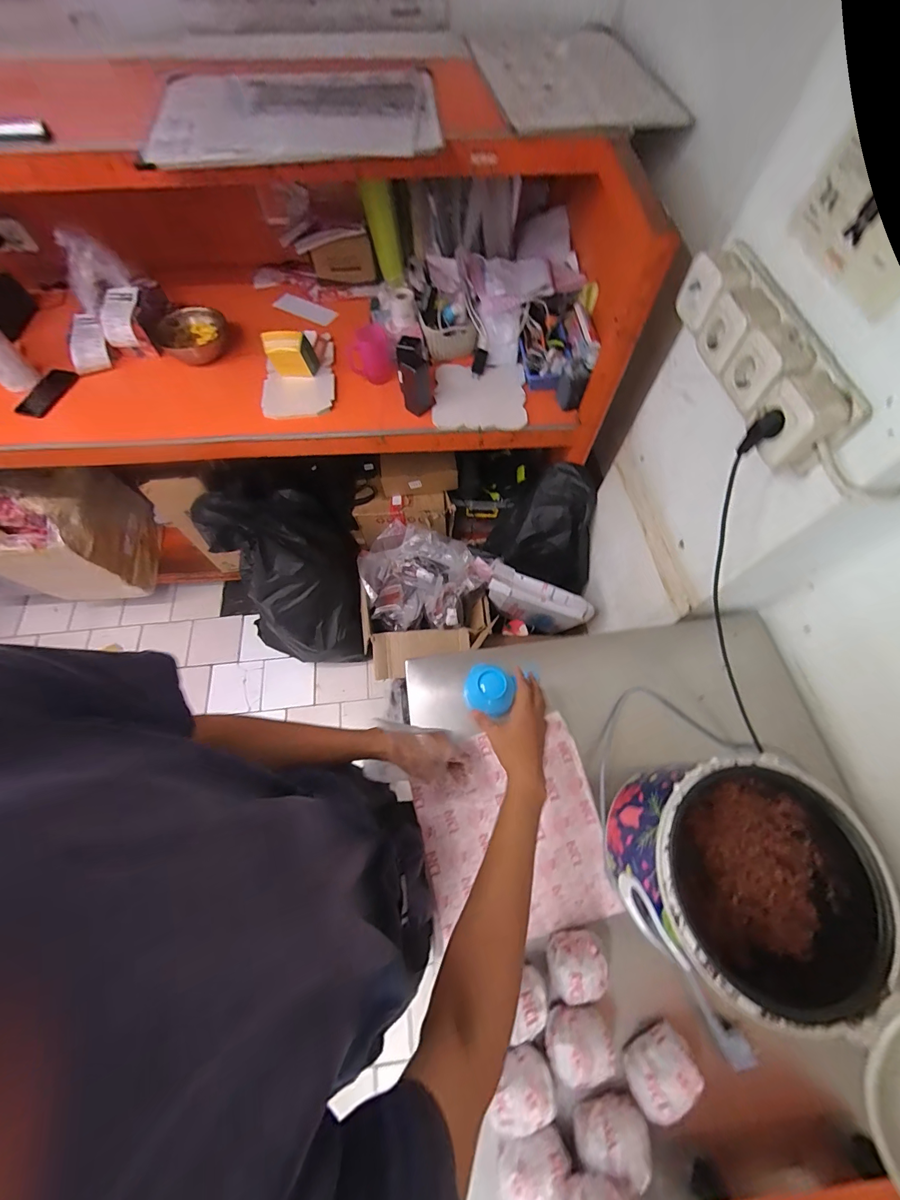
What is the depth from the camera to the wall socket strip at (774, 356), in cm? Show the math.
Opposite edges: (694, 258), (836, 448)
Physical size parallel to the image plane ≈ 33.1 cm
Size in the image = √((836 - 694)² + (448 - 258)²) = 237 px
Focal length ≈ 410 px
Distance = focal length · physical size / size in the image = 410 · 33.1 / 237 = 57.3 cm
